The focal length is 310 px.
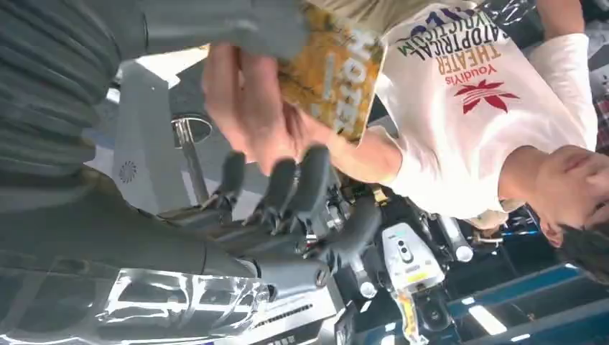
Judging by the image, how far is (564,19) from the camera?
2.259ft

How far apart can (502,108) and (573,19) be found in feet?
0.922

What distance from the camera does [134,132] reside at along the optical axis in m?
1.254

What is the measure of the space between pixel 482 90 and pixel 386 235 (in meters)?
1.234

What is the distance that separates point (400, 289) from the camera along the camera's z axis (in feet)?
5.672

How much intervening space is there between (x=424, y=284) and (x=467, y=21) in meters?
1.425

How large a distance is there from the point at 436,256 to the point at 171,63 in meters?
1.696

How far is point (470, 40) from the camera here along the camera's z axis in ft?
2.337

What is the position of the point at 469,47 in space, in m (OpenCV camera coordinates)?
(0.378, -0.292, 0.708)

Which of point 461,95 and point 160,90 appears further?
point 160,90

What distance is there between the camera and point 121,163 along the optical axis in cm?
126.3

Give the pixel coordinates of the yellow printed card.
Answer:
[333, 72]

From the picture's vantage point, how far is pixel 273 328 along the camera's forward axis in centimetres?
580.5

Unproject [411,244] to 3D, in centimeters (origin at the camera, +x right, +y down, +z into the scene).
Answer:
(60.1, 38.9, 174.3)

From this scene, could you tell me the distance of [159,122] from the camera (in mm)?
1354

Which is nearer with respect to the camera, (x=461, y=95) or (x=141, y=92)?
(x=461, y=95)

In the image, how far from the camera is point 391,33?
799 mm

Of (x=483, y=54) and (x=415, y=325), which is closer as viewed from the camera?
(x=483, y=54)
